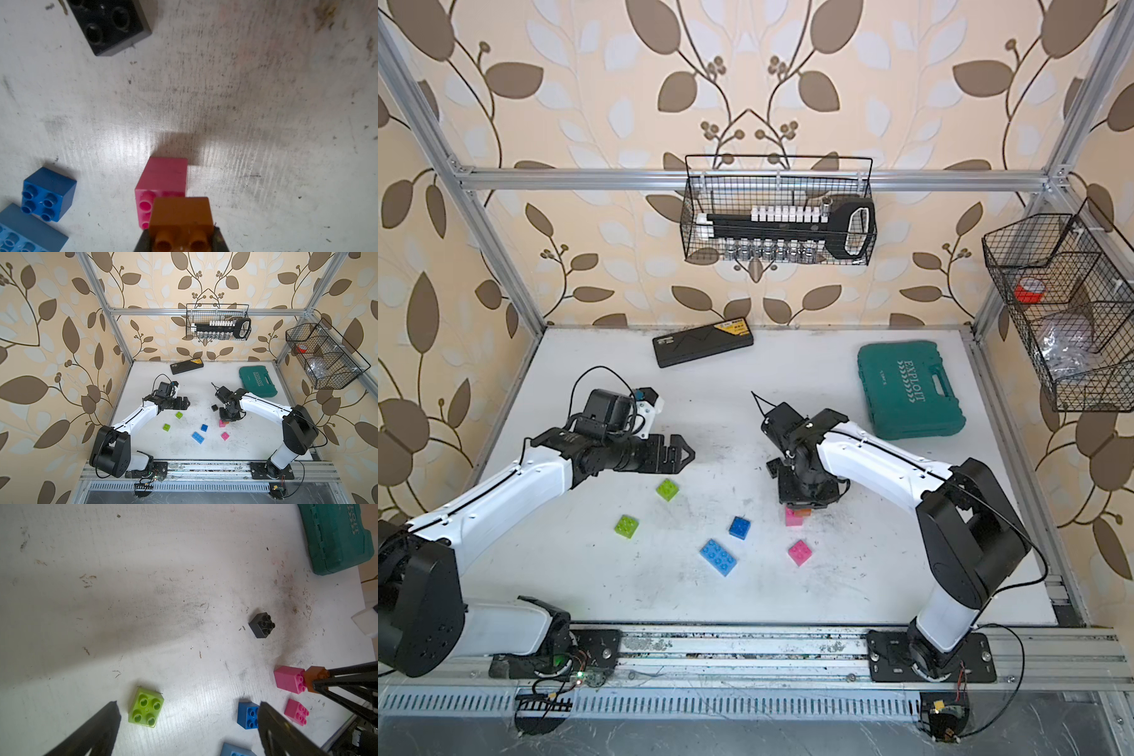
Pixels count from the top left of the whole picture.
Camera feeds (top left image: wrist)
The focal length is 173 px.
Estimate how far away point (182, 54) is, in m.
0.114
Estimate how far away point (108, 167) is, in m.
0.149
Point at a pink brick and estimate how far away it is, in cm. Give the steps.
Position in the image: (162, 183)
Opposite edges: (135, 191), (185, 195)
Span in the image = sqrt((185 - 135)^2 + (195 - 191)^2) = 50 px
Physical span ≈ 3.1 cm
Depth = focal length * physical span / span in the image = 173 * 3.1 / 50 = 10.7 cm
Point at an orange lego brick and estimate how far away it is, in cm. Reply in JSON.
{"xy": [181, 213], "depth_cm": 9.6}
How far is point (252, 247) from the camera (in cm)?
17.5
